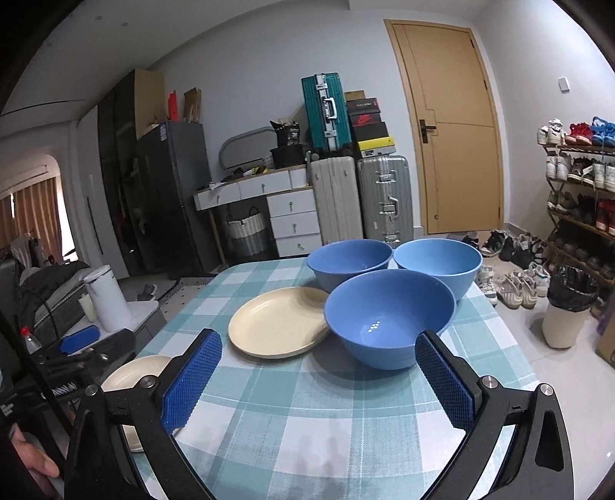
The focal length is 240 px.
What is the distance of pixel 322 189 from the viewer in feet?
5.025

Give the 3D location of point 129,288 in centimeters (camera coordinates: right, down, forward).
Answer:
(-204.1, 23.6, 194.4)

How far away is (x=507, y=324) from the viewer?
812mm

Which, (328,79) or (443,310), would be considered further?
(328,79)

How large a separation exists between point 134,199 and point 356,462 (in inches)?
104.39

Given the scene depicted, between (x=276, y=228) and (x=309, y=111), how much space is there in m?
0.883

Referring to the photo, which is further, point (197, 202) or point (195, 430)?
point (197, 202)

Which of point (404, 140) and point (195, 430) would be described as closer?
point (195, 430)

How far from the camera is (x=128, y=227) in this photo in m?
1.961

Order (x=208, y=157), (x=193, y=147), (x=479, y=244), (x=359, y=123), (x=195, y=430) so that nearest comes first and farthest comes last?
(x=195, y=430) → (x=359, y=123) → (x=479, y=244) → (x=193, y=147) → (x=208, y=157)

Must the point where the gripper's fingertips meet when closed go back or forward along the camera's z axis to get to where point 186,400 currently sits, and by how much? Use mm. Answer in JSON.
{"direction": "back", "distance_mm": 61}

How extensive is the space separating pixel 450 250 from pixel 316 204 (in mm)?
1267

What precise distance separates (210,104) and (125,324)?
2165mm

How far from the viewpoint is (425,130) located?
1644 millimetres

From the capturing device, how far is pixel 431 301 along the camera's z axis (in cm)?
30.4

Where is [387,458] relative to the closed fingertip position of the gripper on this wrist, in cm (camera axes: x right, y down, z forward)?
(6.9, 15.6, 4.2)

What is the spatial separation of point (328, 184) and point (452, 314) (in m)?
1.414

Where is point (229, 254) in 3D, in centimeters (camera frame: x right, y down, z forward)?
(-82.4, -11.1, 207.9)

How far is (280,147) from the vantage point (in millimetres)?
1500

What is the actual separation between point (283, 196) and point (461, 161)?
1615mm

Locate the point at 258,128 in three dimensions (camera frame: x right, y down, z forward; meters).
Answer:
(-0.540, -1.244, 1.825)

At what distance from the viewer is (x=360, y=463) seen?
172 millimetres

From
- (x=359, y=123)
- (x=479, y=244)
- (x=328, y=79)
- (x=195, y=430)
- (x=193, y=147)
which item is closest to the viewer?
(x=195, y=430)

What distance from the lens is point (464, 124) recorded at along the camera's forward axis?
1.541 metres

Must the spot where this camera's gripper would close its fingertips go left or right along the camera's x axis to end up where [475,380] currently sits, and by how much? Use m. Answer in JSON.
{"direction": "right", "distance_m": 0.055}

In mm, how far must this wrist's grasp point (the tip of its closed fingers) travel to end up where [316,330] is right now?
267

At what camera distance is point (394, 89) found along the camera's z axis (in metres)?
1.529
